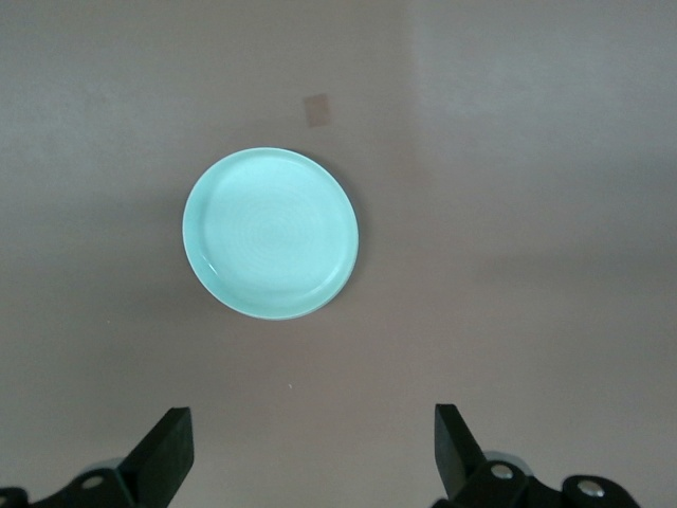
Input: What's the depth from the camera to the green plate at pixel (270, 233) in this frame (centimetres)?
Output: About 44.4 cm.
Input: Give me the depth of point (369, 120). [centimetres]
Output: Somewhere near 41.0 cm.
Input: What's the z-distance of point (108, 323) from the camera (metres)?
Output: It's about 0.481 m away.
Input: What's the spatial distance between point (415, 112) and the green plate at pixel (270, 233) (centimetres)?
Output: About 19.5 cm.
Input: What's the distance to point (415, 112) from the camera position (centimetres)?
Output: Point (415, 112) sits about 40.7 cm away.
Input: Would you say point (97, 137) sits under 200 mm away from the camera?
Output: no
